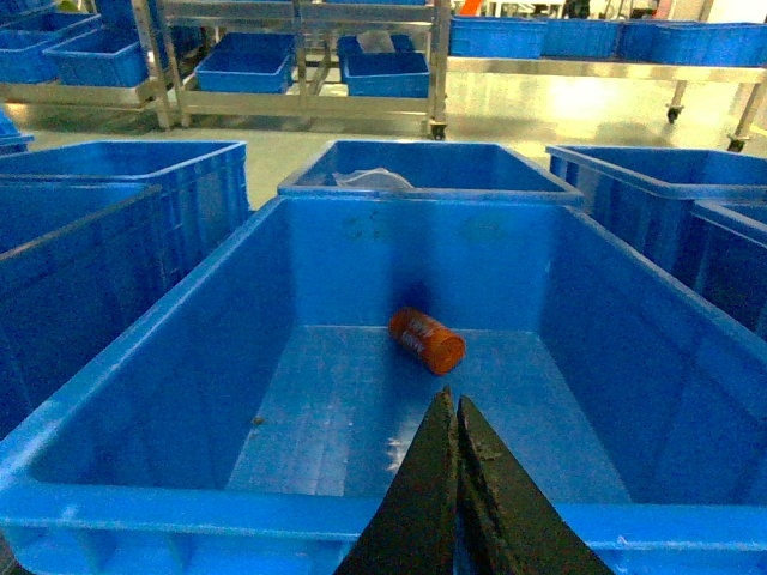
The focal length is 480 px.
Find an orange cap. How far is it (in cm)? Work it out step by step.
Location: (426, 340)
Edge pixels: (414, 352), (440, 323)
Apparent span = sqrt((440 - 414)^2 + (352 - 323)^2) = 39 px
Real span ≈ 4.1 cm
Depth = focal length * real span / apparent span = 480 * 4.1 / 39 = 50.5 cm
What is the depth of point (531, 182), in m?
0.72
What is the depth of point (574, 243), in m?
0.48
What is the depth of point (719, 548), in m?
0.14
